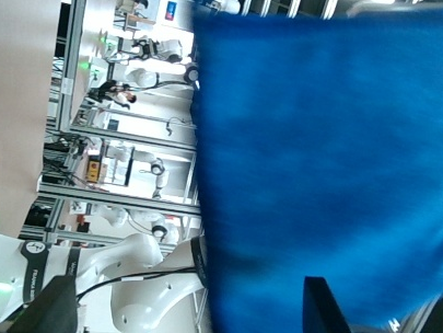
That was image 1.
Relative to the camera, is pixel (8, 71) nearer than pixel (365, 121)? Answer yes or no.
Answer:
No.
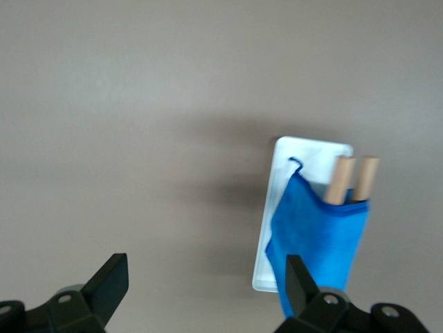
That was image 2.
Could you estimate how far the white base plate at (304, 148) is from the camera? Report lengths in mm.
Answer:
Approx. 376 mm.
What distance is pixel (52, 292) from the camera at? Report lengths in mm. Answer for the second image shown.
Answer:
Approx. 413 mm.
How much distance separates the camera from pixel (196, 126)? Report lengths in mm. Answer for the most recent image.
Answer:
Approx. 374 mm.
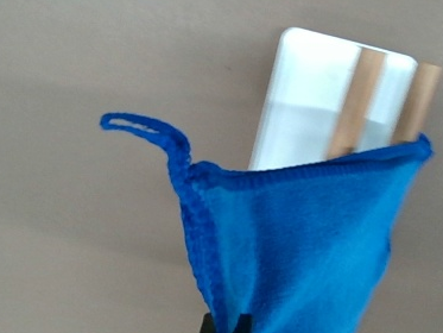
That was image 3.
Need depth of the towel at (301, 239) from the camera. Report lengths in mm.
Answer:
Approx. 208 mm.
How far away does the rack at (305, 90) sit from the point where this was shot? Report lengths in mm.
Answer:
Approx. 354 mm.
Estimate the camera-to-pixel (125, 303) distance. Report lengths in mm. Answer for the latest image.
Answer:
Approx. 420 mm.
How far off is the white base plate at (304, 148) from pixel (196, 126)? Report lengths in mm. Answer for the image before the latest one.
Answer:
Approx. 155 mm.
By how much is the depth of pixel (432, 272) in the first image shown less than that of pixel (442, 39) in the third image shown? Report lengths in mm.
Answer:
87 mm.
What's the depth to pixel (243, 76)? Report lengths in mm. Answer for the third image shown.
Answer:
Approx. 361 mm.
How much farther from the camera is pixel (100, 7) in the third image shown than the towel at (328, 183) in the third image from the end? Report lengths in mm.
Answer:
119 mm.
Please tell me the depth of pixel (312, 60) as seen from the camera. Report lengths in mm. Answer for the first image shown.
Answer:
Approx. 226 mm.
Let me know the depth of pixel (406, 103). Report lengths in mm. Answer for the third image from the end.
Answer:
Approx. 242 mm.
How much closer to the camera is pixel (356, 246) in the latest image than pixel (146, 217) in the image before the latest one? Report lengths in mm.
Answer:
154 mm.
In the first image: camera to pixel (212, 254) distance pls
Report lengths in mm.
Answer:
Approx. 232 mm.
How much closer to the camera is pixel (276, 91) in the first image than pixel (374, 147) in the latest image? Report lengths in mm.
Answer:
137 mm.
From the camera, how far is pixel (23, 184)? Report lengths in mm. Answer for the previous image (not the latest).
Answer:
Approx. 382 mm.
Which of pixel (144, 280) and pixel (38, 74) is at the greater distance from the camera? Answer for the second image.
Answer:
Pixel (144, 280).
